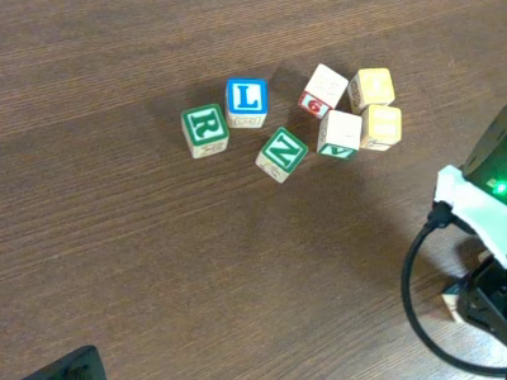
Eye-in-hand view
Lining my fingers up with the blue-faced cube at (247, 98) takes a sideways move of 4.9 cm left.
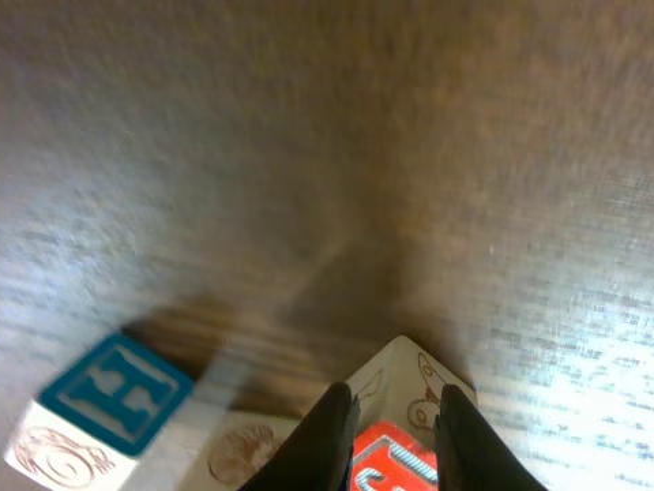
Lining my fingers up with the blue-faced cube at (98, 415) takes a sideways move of 7.6 cm left.
